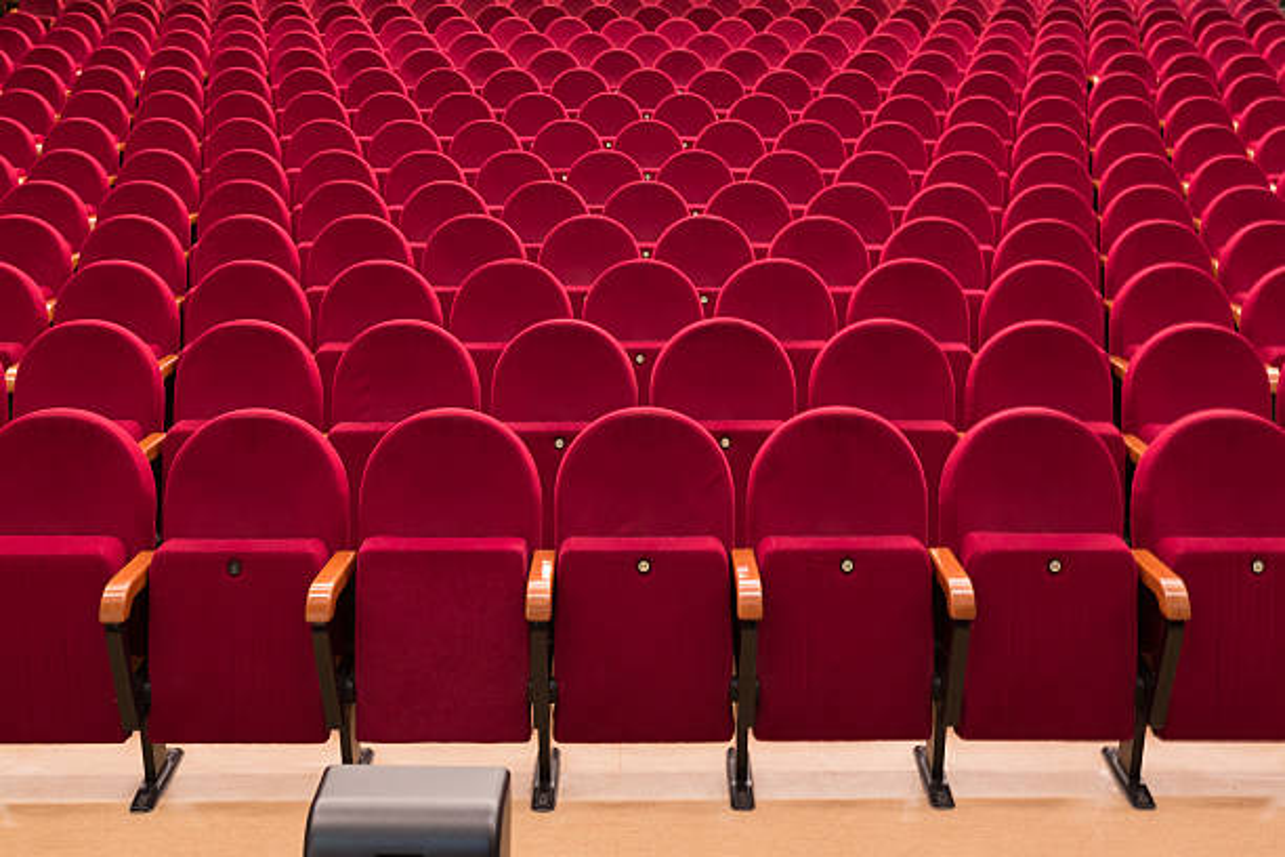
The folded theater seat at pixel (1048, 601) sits 4.6 m from the camera.
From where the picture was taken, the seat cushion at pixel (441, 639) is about 4.6 m away.
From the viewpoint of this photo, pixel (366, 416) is 5.5 m away.
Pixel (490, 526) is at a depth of 4.7 m.
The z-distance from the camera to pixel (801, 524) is 4.7 m.
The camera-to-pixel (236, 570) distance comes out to 4.6 m.
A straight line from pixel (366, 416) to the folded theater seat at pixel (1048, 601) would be 2.0 m long.
